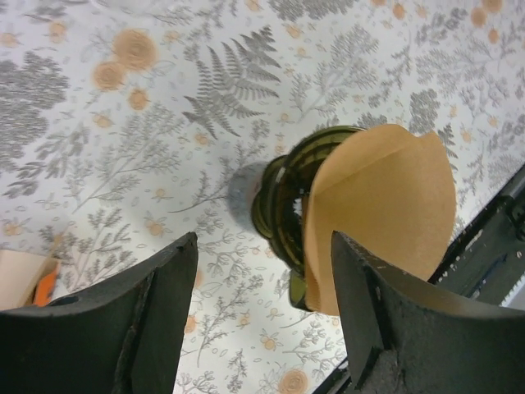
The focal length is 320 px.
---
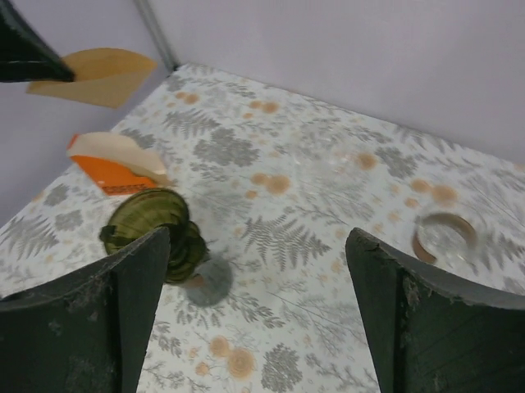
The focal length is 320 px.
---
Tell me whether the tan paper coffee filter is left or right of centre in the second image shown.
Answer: left
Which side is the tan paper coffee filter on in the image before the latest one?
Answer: right
